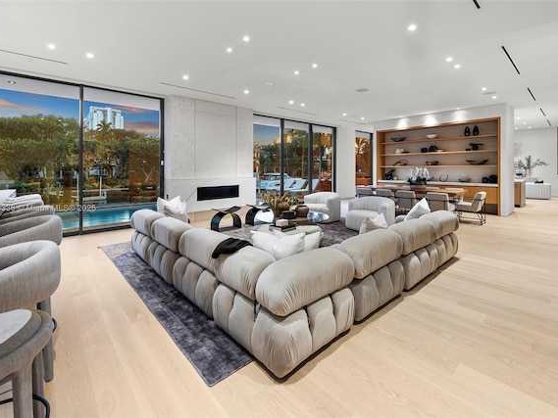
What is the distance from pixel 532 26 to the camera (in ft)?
11.9

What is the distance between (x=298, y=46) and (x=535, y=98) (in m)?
6.72

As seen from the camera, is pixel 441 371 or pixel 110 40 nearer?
pixel 441 371

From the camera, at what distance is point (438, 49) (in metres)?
4.28

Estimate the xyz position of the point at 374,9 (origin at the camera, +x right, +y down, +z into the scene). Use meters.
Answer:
(1.04, -2.19, 3.22)

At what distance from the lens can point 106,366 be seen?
201 centimetres

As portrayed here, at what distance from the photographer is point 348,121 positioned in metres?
10.5

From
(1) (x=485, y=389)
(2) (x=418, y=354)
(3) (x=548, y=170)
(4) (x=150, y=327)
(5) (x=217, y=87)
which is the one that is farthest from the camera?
(3) (x=548, y=170)

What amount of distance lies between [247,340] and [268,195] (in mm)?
3316

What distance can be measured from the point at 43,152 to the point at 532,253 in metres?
8.68

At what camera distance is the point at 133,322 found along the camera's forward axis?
8.49 feet

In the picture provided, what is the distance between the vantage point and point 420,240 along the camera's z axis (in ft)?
10.1

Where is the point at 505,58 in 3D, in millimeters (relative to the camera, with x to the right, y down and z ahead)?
(3598, -2398, 4627)

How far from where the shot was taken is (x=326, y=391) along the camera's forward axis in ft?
5.76

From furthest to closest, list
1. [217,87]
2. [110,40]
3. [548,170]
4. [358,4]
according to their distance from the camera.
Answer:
[548,170] → [217,87] → [110,40] → [358,4]

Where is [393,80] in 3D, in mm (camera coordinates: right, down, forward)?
(2255, -2522, 5762)

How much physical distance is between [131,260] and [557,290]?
17.1 ft

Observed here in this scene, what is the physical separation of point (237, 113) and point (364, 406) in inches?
301

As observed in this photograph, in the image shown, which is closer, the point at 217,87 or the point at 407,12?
the point at 407,12

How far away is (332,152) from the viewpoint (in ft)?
38.0

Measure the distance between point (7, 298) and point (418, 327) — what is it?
2618mm

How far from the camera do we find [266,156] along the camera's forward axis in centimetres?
949
